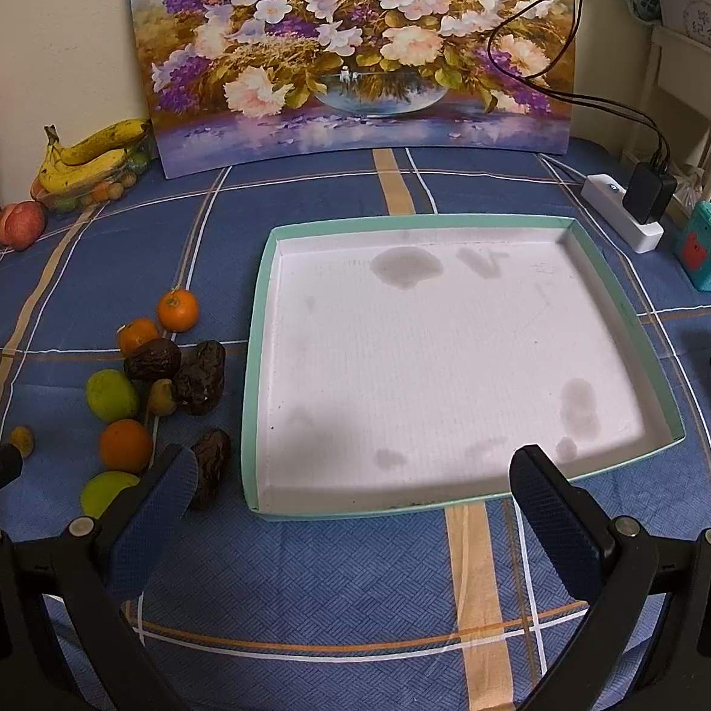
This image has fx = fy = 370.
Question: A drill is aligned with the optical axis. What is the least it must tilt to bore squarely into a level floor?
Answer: ~32°.

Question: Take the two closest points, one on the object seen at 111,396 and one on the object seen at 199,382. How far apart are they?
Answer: ~29 millimeters.

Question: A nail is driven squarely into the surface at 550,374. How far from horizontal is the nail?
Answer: ~90°.

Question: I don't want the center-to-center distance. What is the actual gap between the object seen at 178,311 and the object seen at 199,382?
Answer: ~30 millimeters.

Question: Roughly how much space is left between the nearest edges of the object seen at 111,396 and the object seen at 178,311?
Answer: ~54 millimeters.

